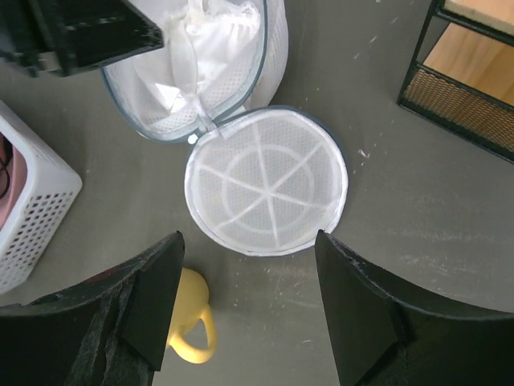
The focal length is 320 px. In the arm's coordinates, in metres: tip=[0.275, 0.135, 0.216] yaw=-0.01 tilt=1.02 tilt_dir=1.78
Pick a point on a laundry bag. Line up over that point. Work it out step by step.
Laundry bag: pixel (267, 177)
Going straight down, the gripper lands at: (311, 234)
Offset right in the picture ≈ -0.036 m
Offset up in the picture ≈ 0.055 m
Picture right, in the arm's axes = (cos(yaw), sin(yaw)) = (cos(-0.01), sin(-0.01)) = (1.000, -0.010)
Picture up, in the arm's axes = (-sin(yaw), cos(yaw)) = (0.010, 1.000)
Move = offset right · picture right + offset up · picture up = -0.036 · (1.000, -0.010) + 0.055 · (0.010, 1.000) = (-0.035, 0.055) m
Target = tip + move = (0.275, 0.135) + (-0.035, 0.055) = (0.240, 0.190) m
Length of the move = √((-0.035)² + 0.055²) = 0.065 m
Already lined up (within 0.02 m)? 0.065 ≥ 0.02, so no
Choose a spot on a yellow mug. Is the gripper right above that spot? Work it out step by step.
Yellow mug: pixel (191, 309)
Going straight down, the gripper lands at: (311, 234)
Offset right in the picture ≈ -0.117 m
Offset up in the picture ≈ -0.076 m
Picture right, in the arm's axes = (cos(yaw), sin(yaw)) = (cos(-0.01), sin(-0.01)) = (1.000, -0.010)
Picture up, in the arm's axes = (-sin(yaw), cos(yaw)) = (0.010, 1.000)
Move = offset right · picture right + offset up · picture up = -0.117 · (1.000, -0.010) + (-0.076) · (0.010, 1.000) = (-0.118, -0.075) m
Target = tip + move = (0.275, 0.135) + (-0.118, -0.075) = (0.157, 0.060) m
Length of the move = √((-0.118)² + (-0.075)²) = 0.140 m
Lined up (within 0.02 m)? 0.140 ≥ 0.02, so no
